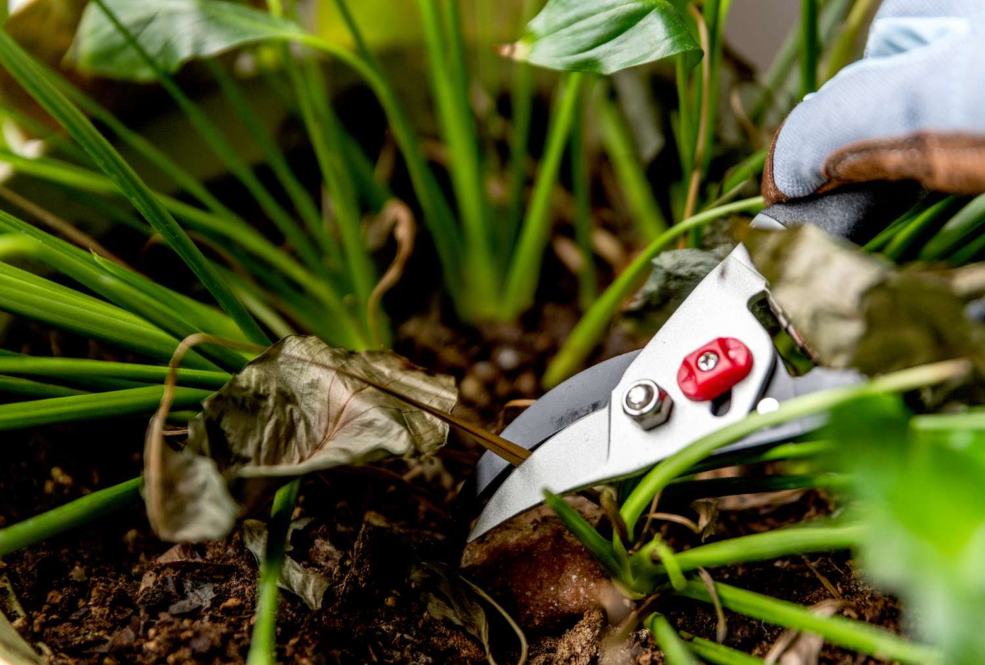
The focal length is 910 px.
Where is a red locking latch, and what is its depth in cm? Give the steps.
Pixel: (714, 369)
Edge pixels: (681, 389), (748, 348)
Apparent size = √((748 - 681)² + (389 - 348)²) = 79 px
True size ≈ 2.0 cm
Distance from the camera = focal length · true size / apparent size = 910 · 2.0 / 79 = 23.0 cm
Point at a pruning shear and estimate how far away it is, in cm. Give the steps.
Pixel: (678, 375)
Edge pixels: (469, 537), (918, 194)
Apparent size = √((918 - 469)² + (537 - 194)²) = 565 px
True size ≈ 14.8 cm
Distance from the camera = focal length · true size / apparent size = 910 · 14.8 / 565 = 23.8 cm
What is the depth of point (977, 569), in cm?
15.6
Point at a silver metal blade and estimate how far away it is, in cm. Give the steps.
Pixel: (555, 416)
Edge pixels: (476, 479), (637, 351)
Apparent size = √((637 - 476)² + (479 - 351)²) = 206 px
True size ≈ 5.8 cm
Distance from the camera = focal length · true size / apparent size = 910 · 5.8 / 206 = 25.6 cm
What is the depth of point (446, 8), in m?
0.31
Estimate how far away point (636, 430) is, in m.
0.23
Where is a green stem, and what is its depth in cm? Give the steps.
Pixel: (776, 419)
Edge pixels: (620, 511), (963, 360)
Apparent size = √((963 - 620)² + (511 - 360)²) = 375 px
True size ≈ 8.1 cm
Distance from the camera = focal length · true size / apparent size = 910 · 8.1 / 375 = 19.7 cm
